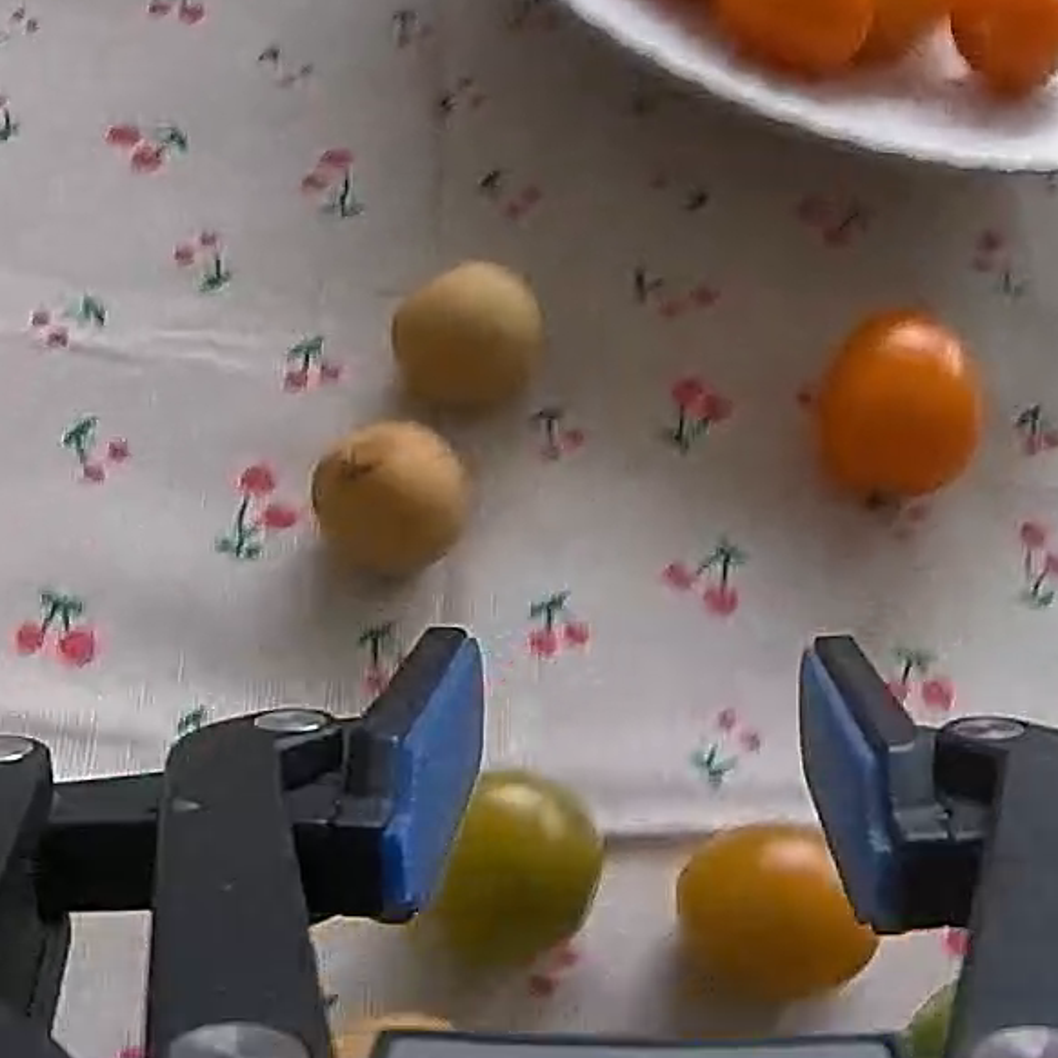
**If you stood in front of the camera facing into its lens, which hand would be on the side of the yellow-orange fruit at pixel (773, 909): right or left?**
Left.

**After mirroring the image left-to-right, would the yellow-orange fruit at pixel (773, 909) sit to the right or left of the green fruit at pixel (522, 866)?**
Left.

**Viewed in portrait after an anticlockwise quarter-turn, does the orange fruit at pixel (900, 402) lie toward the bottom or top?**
Top.

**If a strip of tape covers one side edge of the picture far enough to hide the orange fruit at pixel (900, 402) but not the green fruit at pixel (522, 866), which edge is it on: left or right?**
Right.

